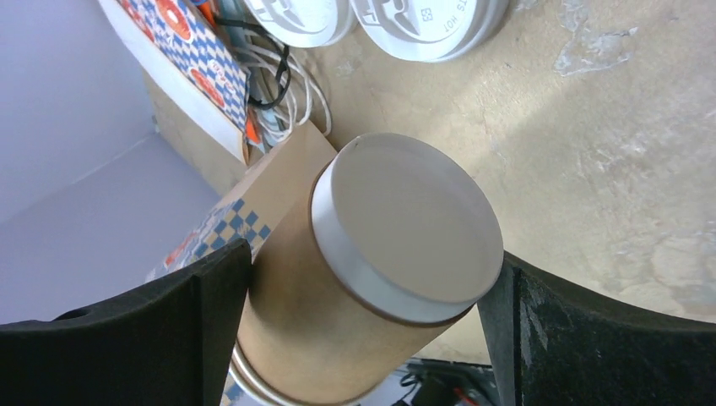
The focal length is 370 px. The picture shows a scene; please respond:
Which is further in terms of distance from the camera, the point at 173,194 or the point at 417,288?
the point at 173,194

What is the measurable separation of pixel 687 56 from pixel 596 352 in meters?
0.152

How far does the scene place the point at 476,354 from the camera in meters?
0.489

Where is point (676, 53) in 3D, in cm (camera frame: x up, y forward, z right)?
(6.5, 15.3, 13.1)

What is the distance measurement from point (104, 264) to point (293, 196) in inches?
24.96

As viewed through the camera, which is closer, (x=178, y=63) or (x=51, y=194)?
(x=178, y=63)

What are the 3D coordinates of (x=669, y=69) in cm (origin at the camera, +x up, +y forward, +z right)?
(6.1, 15.8, 13.3)

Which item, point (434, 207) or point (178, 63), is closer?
point (434, 207)

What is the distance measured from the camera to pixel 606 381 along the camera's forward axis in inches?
2.61

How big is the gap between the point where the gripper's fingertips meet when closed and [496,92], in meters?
0.136

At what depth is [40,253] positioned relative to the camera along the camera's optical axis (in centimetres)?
73.1

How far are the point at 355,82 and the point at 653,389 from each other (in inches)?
10.78

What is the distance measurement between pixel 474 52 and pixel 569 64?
51 mm

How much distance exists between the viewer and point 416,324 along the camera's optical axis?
103mm

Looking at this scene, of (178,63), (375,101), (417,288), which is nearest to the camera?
(417,288)

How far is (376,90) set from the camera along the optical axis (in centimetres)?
28.3

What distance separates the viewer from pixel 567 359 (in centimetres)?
7.9

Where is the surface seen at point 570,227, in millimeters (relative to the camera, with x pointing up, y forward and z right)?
(-12, 248, 140)

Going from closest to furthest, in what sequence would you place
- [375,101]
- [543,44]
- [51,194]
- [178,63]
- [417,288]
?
[417,288]
[543,44]
[375,101]
[178,63]
[51,194]

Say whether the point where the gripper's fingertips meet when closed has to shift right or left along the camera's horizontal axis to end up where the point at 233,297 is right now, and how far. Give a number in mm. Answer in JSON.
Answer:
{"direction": "left", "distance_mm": 44}

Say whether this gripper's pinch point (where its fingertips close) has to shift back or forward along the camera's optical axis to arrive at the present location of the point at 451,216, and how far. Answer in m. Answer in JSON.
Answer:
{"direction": "back", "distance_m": 0.034}

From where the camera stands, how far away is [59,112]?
0.617m

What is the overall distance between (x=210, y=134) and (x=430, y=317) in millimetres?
547

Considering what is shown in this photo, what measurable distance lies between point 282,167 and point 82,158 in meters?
0.654

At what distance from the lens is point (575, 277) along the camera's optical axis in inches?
10.90

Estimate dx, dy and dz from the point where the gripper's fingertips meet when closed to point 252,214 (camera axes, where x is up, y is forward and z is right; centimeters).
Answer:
(1.0, 18.1, -9.9)

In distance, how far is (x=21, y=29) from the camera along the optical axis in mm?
469
